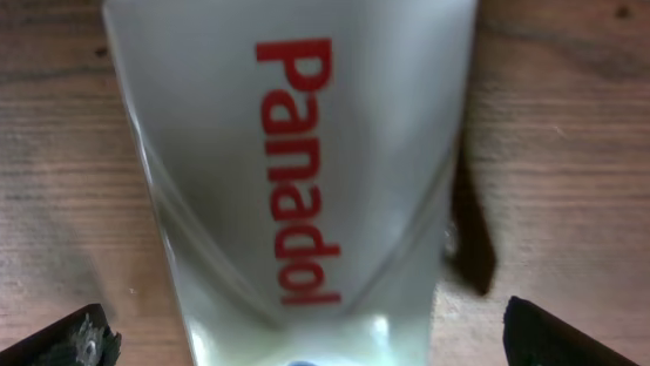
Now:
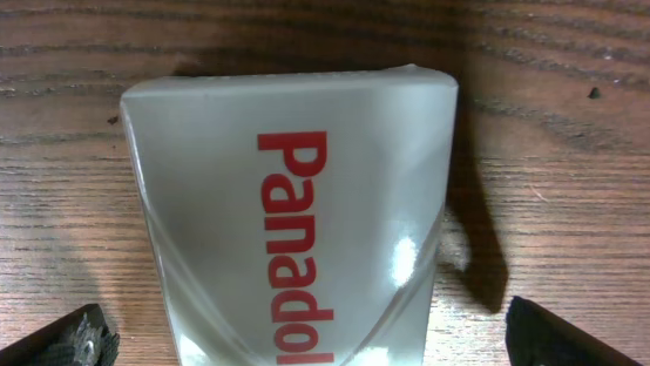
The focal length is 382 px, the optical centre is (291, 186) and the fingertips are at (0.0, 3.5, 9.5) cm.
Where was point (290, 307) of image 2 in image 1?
[294, 242]
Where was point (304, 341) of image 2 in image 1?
[309, 280]
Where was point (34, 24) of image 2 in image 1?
out of view
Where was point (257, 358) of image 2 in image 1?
[261, 300]
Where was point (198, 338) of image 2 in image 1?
[199, 281]
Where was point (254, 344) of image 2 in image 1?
[257, 285]
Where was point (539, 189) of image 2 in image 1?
[556, 123]
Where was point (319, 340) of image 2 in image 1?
[325, 278]
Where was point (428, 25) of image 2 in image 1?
out of view
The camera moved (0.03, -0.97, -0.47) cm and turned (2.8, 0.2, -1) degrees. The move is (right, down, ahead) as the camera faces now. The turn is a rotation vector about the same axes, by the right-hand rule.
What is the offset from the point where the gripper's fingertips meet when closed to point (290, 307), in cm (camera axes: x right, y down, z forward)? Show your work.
Match in image 1: (294, 242)
Lens distortion: small
Without the rotation = (294, 242) rotated by (-2.8, -0.2, 1) degrees = (292, 261)
Parallax in y = 261 − 307 = -46 px
Pixels from centre = 261 − 186 = 75 px
Depth = (focal length × move down − pixels from centre × move ahead) ÷ parallax = (382 × (-0.97) − 75 × (-0.47)) ÷ (-46) = (-370.54 − (-35.25)) ÷ (-46) = -335.29 ÷ (-46) = 7.3 cm
Right of the camera = (x − centre x) × depth ÷ focal length = (290 − 291) × 7.3 ÷ 382 = 0.0 cm
Down from the camera = (y − centre y) × depth ÷ focal length = (307 − 186) × 7.3 ÷ 382 = 2.3 cm
From the fingertips = (right, down, depth) − fingertips = (0.0, 2.3, 7.3) − (0.0, 3.5, 9.5) = (0.0, -1.2, -2.2) cm
Between the fingers? no
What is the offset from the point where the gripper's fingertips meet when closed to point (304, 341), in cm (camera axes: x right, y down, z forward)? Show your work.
Match in image 1: (309, 280)
Lens distortion: small
Without the rotation = (309, 280) rotated by (-2.8, -0.2, 1) degrees = (306, 300)
Parallax in y = 300 − 341 = -41 px
Pixels from centre = 300 − 186 = 114 px
Depth = (focal length × move down − pixels from centre × move ahead) ÷ parallax = (382 × (-0.97) − 114 × (-0.47)) ÷ (-41) = (-370.54 − (-53.58)) ÷ (-41) = -316.96 ÷ (-41) = 7.7 cm
Right of the camera = (x − centre x) × depth ÷ focal length = (304 − 291) × 7.7 ÷ 382 = 0.3 cm
Down from the camera = (y − centre y) × depth ÷ focal length = (341 − 186) × 7.7 ÷ 382 = 3.1 cm
From the fingertips = (right, down, depth) − fingertips = (0.3, 3.1, 7.7) − (0.0, 3.5, 9.5) = (0.3, -0.4, -1.8) cm
Between the fingers? maybe
